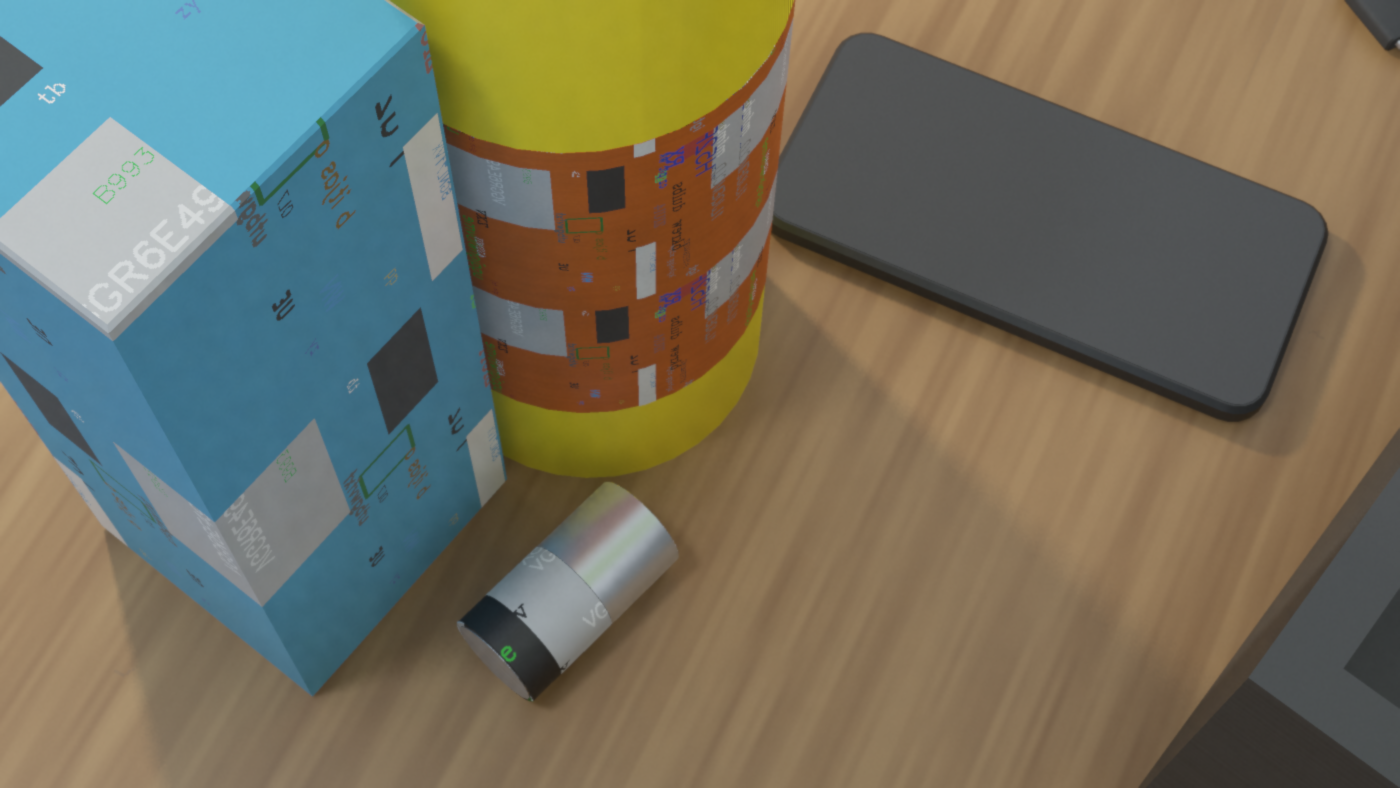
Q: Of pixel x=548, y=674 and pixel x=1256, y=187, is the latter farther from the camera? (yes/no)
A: Yes
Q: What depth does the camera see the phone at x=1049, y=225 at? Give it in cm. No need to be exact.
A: 53 centimeters
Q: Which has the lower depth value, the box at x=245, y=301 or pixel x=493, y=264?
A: The box at x=245, y=301
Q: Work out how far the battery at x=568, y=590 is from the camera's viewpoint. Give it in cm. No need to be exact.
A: 46 centimeters
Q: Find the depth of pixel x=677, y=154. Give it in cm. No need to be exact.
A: 37 centimeters
